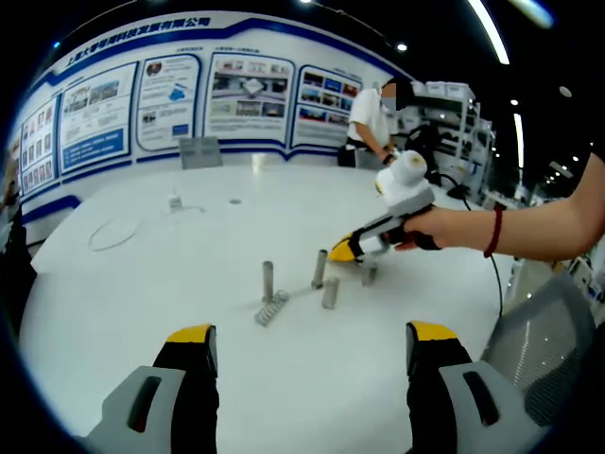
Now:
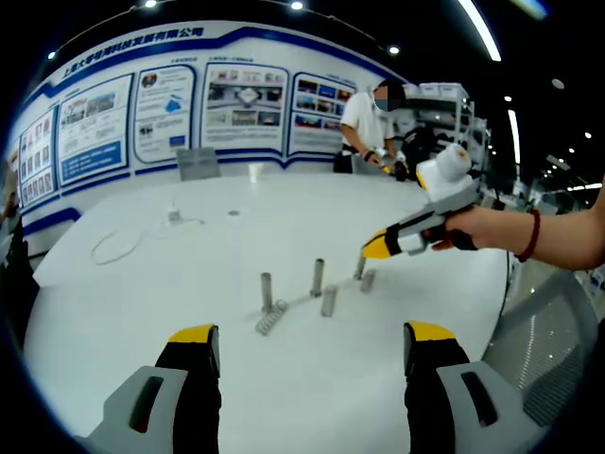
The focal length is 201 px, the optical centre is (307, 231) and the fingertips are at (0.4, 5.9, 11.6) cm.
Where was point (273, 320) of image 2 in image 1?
[274, 311]
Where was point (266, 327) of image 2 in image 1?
[266, 318]
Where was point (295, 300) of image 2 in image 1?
[296, 291]
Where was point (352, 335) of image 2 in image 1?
[352, 328]
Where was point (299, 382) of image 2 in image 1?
[298, 376]
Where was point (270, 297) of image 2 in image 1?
[271, 287]
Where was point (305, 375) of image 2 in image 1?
[305, 369]
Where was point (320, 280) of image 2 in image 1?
[323, 271]
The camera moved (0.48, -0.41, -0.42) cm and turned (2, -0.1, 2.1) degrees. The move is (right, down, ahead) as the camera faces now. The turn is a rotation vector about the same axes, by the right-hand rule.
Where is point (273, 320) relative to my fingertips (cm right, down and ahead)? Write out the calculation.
Match in image 1: (274, 311)
Lens distortion: small
With the camera's turn undone = (274, 311) rotated by (-2, 0.1, -2.1) degrees = (277, 320)
Shift in x = 277 - 273 = 4 px, too small to triangulate
Estimated depth ≈ 22.5 cm
Right of the camera ≈ -4.1 cm
Down from the camera ≈ 10.9 cm
From the fingertips = (right, down, depth) - fingertips = (-4.1, 10.9, 22.5) - (0.4, 5.9, 11.6) = (-4.5, 5.0, 10.9) cm
Between the fingers? no
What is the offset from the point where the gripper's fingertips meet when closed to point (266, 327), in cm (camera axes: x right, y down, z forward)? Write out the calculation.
Match in image 1: (266, 318)
Lens distortion: small
With the camera's turn undone = (266, 318) rotated by (-2, 0.1, -2.1) degrees = (269, 328)
Shift in x = 269 - 266 = 3 px, too small to triangulate
Estimated depth ≈ 21.2 cm
Right of the camera ≈ -4.9 cm
Down from the camera ≈ 11.2 cm
From the fingertips = (right, down, depth) - fingertips = (-4.9, 11.2, 21.2) - (0.4, 5.9, 11.6) = (-5.3, 5.3, 9.6) cm
Between the fingers? no
